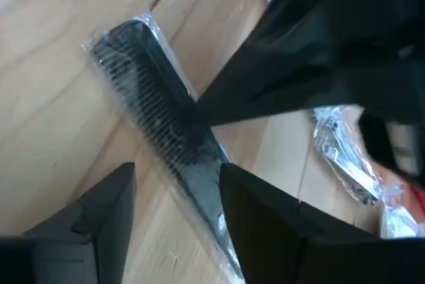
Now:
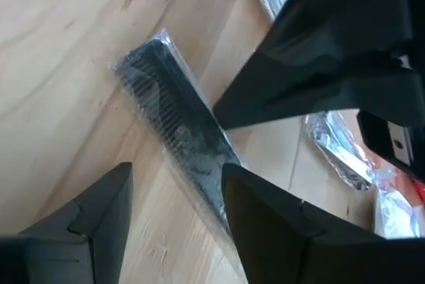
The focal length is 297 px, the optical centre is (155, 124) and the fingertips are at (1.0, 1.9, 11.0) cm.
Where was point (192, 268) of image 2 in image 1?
[201, 279]
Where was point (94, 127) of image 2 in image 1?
[111, 135]
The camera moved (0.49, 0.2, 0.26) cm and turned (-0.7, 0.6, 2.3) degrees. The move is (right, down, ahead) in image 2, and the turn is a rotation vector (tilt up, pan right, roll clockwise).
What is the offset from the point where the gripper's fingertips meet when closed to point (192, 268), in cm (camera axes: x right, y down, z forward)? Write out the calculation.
Match in image 1: (201, 279)
Lens distortion: small
With the camera's turn undone = (201, 279) rotated by (0.7, -0.6, -2.3) degrees = (204, 272)
Shift in x = 204 - 192 = 12 px
Pixels from centre = 204 - 155 = 49 px
Depth = (focal length * move right - pixels from centre * move ahead) / shift = (297 * 0.49 - 49 * 0.26) / 12 = (145.53 - 12.74) / 12 = 132.79 / 12 = 11.1 cm
Right of the camera = (x - centre x) * depth / focal length = (192 - 155) * 11.1 / 297 = 1.4 cm
Down from the camera = (y - centre y) * depth / focal length = (268 - 124) * 11.1 / 297 = 5.4 cm
From the fingertips = (right, down, depth) - fingertips = (1.4, 5.4, 11.1) - (1.0, 1.9, 11.0) = (0.4, 3.5, 0.1) cm
Between the fingers? no
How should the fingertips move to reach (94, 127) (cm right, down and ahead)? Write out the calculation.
Match in image 1: (111, 135)
Lens distortion: small
With the camera's turn undone = (111, 135) rotated by (0.7, -0.6, -2.3) degrees = (108, 133)
Shift in x = 108 - 94 = 14 px
Pixels from centre = 108 - 155 = -47 px
Depth = (focal length * move right - pixels from centre * move ahead) / shift = (297 * 0.49 - (-47) * 0.26) / 14 = (145.53 - (-12.22)) / 14 = 157.75 / 14 = 11.3 cm
Right of the camera = (x - centre x) * depth / focal length = (94 - 155) * 11.3 / 297 = -2.3 cm
Down from the camera = (y - centre y) * depth / focal length = (127 - 124) * 11.3 / 297 = 0.1 cm
From the fingertips = (right, down, depth) - fingertips = (-2.3, 0.1, 11.3) - (1.0, 1.9, 11.0) = (-3.3, -1.8, 0.3) cm
Between the fingers? maybe
